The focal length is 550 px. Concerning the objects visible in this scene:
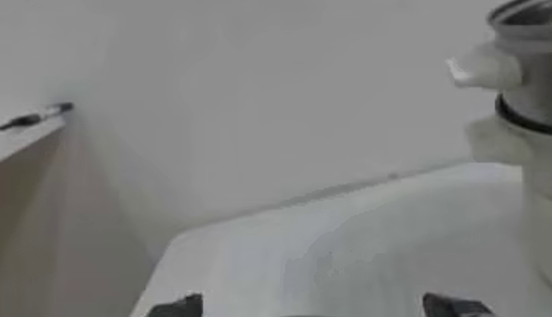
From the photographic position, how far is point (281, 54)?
28.36 inches

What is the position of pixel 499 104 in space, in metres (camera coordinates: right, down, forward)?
(0.180, -0.043, 0.440)

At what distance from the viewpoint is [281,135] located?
0.75m

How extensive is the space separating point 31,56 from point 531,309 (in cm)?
66.7

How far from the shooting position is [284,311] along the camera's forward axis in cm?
52.3

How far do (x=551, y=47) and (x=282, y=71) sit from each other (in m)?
0.42

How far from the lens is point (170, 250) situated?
0.74 metres

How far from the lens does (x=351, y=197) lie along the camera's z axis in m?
0.74

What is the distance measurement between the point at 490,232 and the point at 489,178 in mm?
135

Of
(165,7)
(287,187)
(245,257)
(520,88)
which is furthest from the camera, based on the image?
(287,187)

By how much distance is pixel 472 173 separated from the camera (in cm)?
70.4

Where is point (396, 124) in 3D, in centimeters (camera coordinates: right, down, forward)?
(16.2, -4.4, 73.8)

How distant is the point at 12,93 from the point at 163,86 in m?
0.21

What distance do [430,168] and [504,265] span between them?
27.1 centimetres

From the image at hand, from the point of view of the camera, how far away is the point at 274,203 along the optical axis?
782 millimetres

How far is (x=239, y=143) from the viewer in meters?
0.76

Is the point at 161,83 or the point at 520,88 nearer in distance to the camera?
the point at 520,88

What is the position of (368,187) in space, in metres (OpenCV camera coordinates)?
(0.127, 0.039, 0.755)

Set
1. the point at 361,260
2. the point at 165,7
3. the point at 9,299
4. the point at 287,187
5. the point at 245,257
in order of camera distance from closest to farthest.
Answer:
the point at 361,260 → the point at 245,257 → the point at 165,7 → the point at 287,187 → the point at 9,299

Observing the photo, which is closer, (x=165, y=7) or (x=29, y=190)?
(x=165, y=7)

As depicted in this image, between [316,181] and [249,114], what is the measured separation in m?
0.13

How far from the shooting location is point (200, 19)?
714 millimetres

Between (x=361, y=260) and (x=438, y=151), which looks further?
(x=438, y=151)
